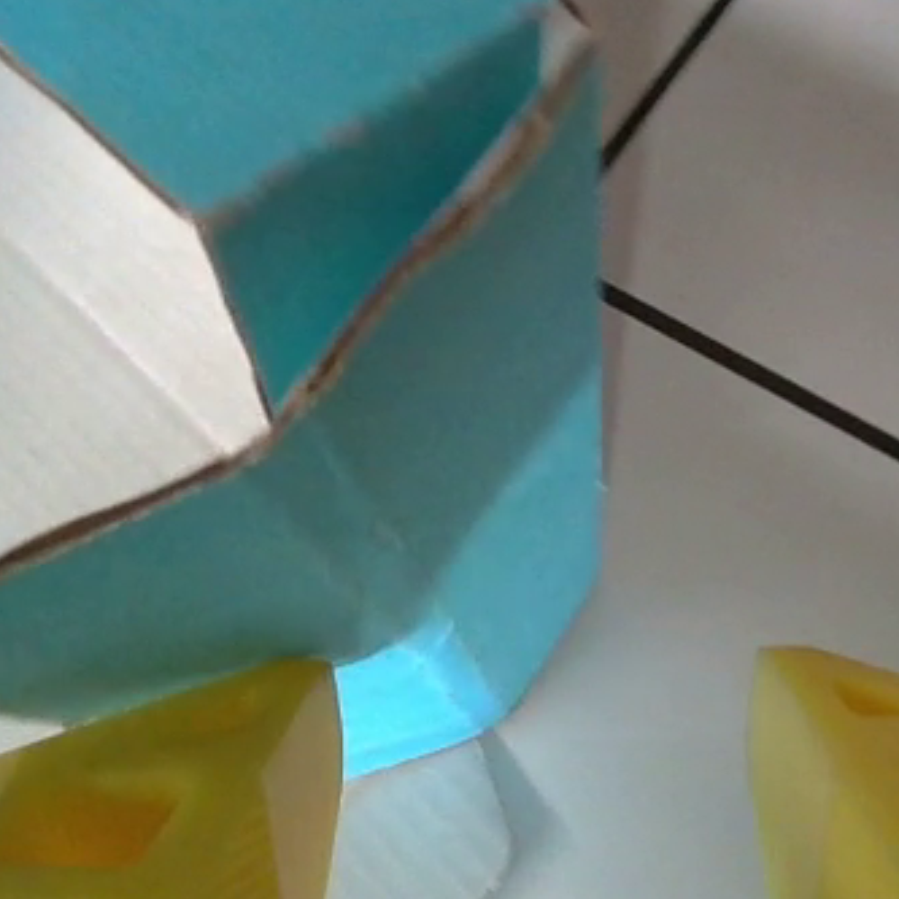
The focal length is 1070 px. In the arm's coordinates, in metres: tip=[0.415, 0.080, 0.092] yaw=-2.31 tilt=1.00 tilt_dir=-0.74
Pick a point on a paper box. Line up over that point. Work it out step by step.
Paper box: pixel (128, 303)
Spot straight below the gripper: (541, 810)
Gap right in the picture ≈ -0.079 m
Gap up in the picture ≈ 0.091 m
Picture right, in the arm's axes = (cos(yaw), sin(yaw)) = (cos(-2.31), sin(-2.31)) = (-0.674, -0.739)
Picture up, in the arm's axes = (-sin(yaw), cos(yaw)) = (0.739, -0.674)
Move = gap right × picture right + gap up × picture up = -0.079 × (-0.674, -0.739) + 0.091 × (0.739, -0.674) = (0.120, -0.003) m
Target = tip + move = (0.415, 0.080) + (0.120, -0.003) = (0.535, 0.077) m
Distance to move = √(0.120² + (-0.003)²) = 0.120 m
Lined up before the move (within 0.02 m)? 0.120 ≥ 0.02, so no
